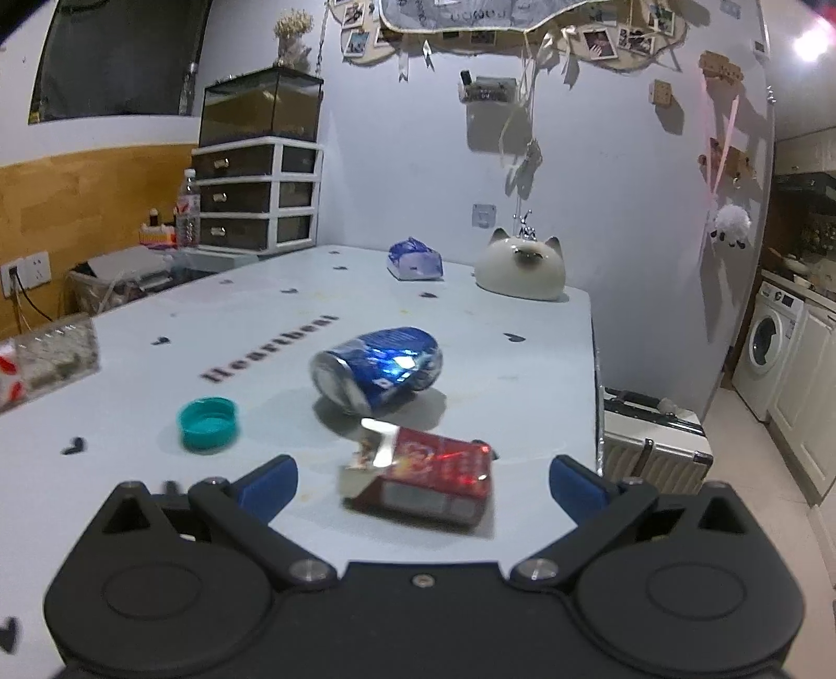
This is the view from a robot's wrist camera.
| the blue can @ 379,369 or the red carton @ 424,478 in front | red carton |
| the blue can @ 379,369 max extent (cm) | 10.3 |
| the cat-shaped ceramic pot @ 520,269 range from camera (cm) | 67.4 |
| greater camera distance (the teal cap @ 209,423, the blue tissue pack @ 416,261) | blue tissue pack |
